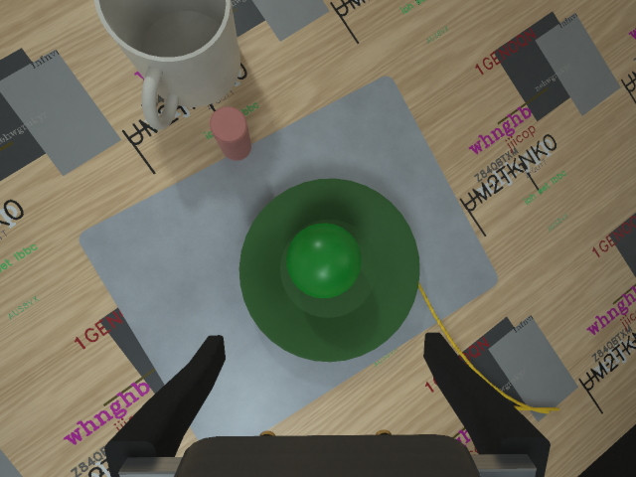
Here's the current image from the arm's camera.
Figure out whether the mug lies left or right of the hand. left
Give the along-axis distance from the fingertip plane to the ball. 97 millimetres
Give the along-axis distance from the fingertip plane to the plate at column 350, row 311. 147 millimetres
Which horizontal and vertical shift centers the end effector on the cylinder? left: 71 millimetres / up: 107 millimetres
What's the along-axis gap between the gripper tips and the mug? 198 millimetres
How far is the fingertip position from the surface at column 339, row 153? 213 millimetres
